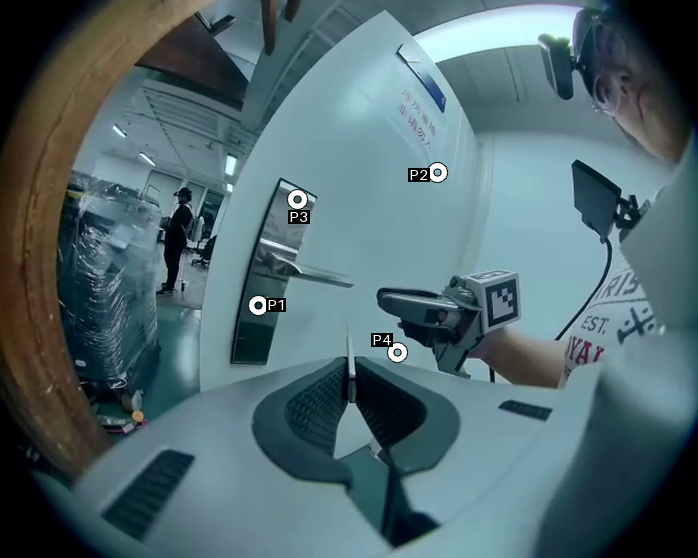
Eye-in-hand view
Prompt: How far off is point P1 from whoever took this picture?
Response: 0.255 m

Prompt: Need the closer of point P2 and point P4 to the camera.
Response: point P2

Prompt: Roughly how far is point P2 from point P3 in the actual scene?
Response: 0.475 m

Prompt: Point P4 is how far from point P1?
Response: 0.508 m

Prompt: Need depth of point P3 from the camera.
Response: 0.248 m

